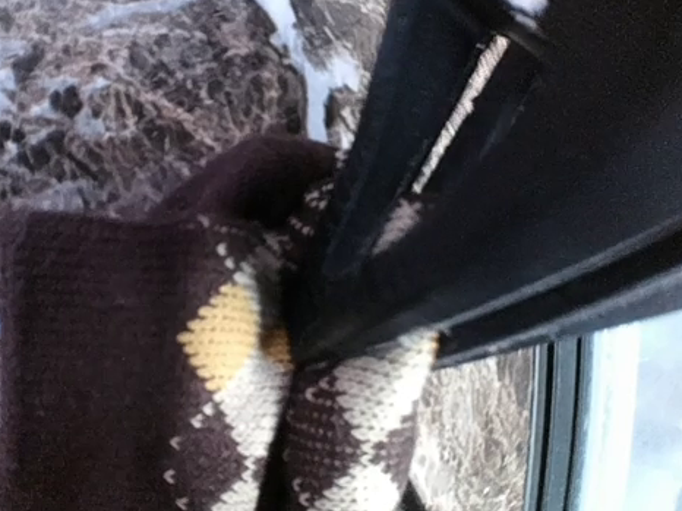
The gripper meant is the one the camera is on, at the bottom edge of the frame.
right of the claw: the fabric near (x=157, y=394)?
no

